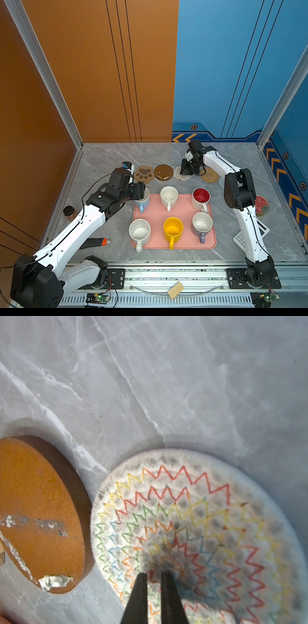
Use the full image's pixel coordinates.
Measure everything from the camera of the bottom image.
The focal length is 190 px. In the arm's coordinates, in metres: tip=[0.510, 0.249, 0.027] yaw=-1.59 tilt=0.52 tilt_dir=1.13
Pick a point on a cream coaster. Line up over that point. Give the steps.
Cream coaster: pixel (200, 500)
Spot straight below the gripper: (163, 568)
Offset right in the image: about 0.019 m
Offset up in the image: about 0.043 m
Image right, in the arm's axes = (cos(yaw), sin(yaw)) = (cos(-1.59), sin(-1.59)) = (-0.019, -1.000)
Image up, in the arm's axes = (-sin(yaw), cos(yaw)) = (1.000, -0.019)
Move = offset right * image right + offset up * image up = 0.019 * (-0.019, -1.000) + 0.043 * (1.000, -0.019) = (0.043, -0.020) m
New position = tip + move = (0.510, 0.249) + (0.043, -0.020) = (0.553, 0.229) m
Distance to move = sqrt(0.043^2 + (-0.020)^2) = 0.047 m
Lined up to begin with (within 0.02 m)? 0.047 >= 0.02, so no
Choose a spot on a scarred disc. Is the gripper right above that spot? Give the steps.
Scarred disc: pixel (33, 509)
Spot straight below the gripper: (163, 568)
Offset right in the image: about -0.089 m
Offset up in the image: about 0.019 m
Image right, in the arm's axes = (cos(yaw), sin(yaw)) = (cos(-1.59), sin(-1.59)) = (-0.019, -1.000)
Image up, in the arm's axes = (-sin(yaw), cos(yaw)) = (1.000, -0.019)
Move = offset right * image right + offset up * image up = -0.089 * (-0.019, -1.000) + 0.019 * (1.000, -0.019) = (0.021, 0.089) m
New position = tip + move = (0.510, 0.249) + (0.021, 0.089) = (0.531, 0.338) m
Distance to move = sqrt(0.021^2 + 0.089^2) = 0.091 m
Lined up (within 0.02 m)? 0.091 >= 0.02, so no
